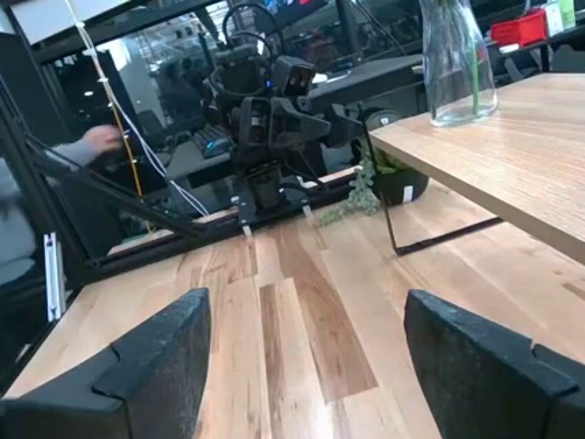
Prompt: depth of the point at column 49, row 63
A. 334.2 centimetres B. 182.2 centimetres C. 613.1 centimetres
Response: A.

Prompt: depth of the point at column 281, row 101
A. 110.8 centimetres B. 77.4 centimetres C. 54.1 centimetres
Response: C.

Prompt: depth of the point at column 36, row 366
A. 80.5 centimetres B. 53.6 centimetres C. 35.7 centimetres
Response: B.

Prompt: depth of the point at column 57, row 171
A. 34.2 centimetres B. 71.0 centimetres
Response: B.

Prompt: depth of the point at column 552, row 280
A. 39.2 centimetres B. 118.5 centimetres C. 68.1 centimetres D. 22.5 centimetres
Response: A.

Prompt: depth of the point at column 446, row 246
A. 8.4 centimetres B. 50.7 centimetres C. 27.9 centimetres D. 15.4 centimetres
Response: B.

